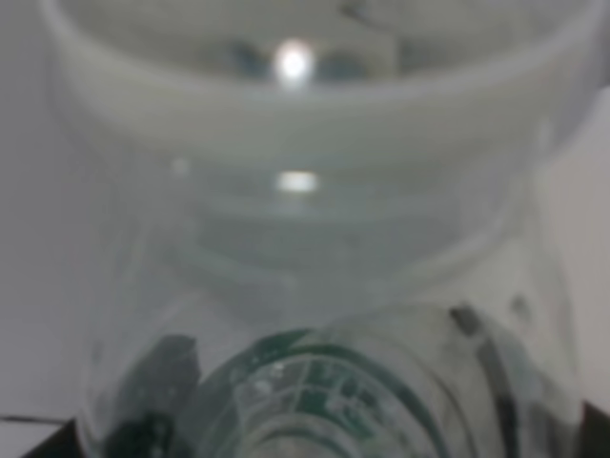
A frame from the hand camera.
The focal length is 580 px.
[INFO] depth of pixel (587, 345): 26.6 cm
[INFO] pixel (57, 216) / pixel (603, 388) distance: 26.7 cm
[INFO] depth to pixel (565, 184): 30.0 cm
